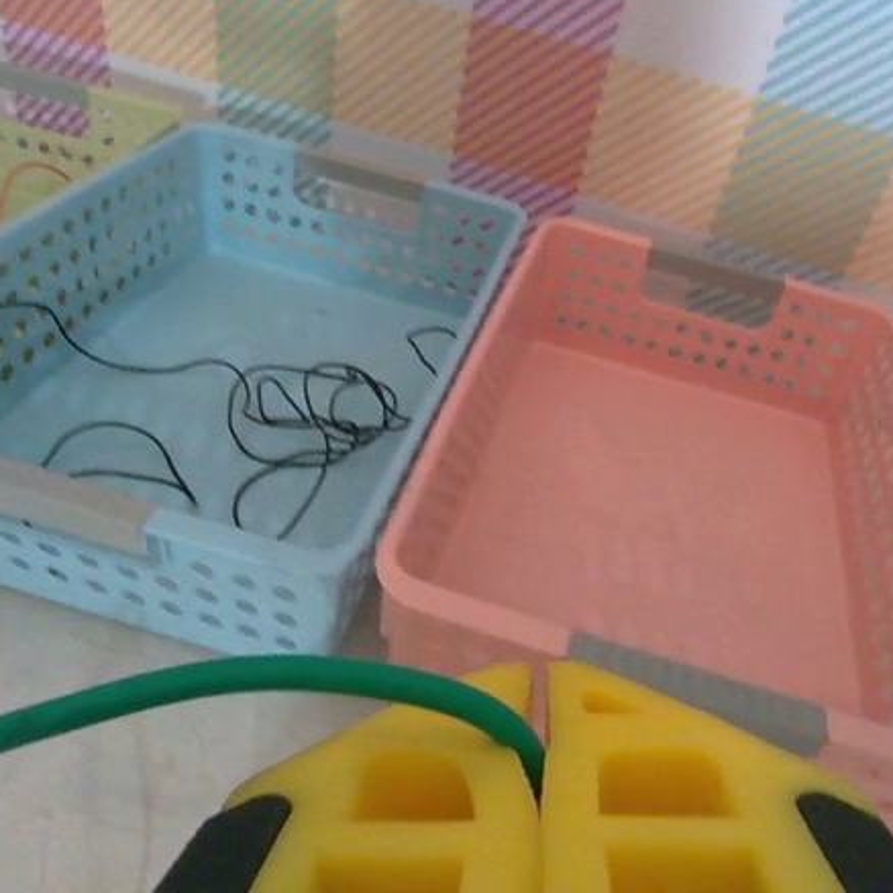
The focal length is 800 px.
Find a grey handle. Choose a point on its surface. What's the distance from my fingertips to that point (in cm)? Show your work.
Where the fingertips would meet: pixel (541, 708), depth ≈ 9.3 cm
Grey handle: pixel (794, 724), depth ≈ 23.2 cm
Forward = object depth - fingertip depth = 23.2 - 9.3 = 13.9 cm
Right of the fingertips ≈ 7.6 cm
Down from the fingertips ≈ 5.8 cm
Distance = √(forward² + right² + down²) = √(13.9² + 7.6² + 5.8²) = 16.9 cm
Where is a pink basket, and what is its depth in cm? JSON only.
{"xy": [667, 494], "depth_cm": 41.8}
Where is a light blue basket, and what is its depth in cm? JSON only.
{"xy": [245, 249], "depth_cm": 50.7}
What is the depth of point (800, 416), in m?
0.494
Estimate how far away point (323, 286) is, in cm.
50.7
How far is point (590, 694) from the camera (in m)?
0.083
